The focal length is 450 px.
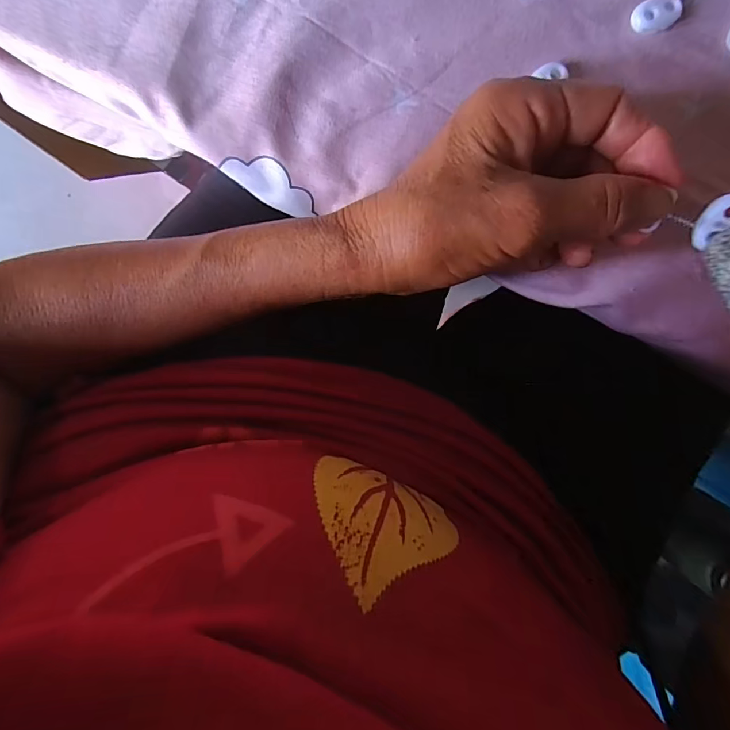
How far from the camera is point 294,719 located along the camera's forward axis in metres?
0.10

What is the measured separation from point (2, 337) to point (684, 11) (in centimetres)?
34.6

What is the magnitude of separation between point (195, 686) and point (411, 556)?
0.200ft

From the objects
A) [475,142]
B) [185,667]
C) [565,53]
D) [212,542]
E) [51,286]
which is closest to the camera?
[185,667]

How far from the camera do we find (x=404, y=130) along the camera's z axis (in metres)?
0.21

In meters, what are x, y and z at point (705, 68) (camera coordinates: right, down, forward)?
(0.161, -0.142, 0.208)

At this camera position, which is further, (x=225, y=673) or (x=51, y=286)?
(x=51, y=286)

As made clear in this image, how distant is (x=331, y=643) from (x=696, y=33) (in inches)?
11.49

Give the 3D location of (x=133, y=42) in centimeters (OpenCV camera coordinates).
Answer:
(-11.8, -16.5, 20.4)

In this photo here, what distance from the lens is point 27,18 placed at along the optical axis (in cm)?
20.2

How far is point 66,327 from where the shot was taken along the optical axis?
0.19m

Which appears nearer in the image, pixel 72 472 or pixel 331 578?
pixel 331 578

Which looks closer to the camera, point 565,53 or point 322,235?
point 322,235

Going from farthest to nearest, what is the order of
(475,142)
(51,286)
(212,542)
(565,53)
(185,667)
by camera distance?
(565,53) > (51,286) > (475,142) > (212,542) > (185,667)

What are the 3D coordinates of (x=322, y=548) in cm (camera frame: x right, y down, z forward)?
(-1.1, 4.7, 12.3)

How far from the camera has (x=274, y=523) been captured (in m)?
0.12

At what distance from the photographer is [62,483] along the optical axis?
0.17m

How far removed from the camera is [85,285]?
18.6 cm

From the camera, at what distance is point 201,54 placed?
0.21m

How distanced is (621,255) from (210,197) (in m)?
0.26

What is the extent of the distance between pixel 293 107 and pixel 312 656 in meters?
0.22

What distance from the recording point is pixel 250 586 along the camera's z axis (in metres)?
0.11

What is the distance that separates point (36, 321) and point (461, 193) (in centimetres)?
18.5
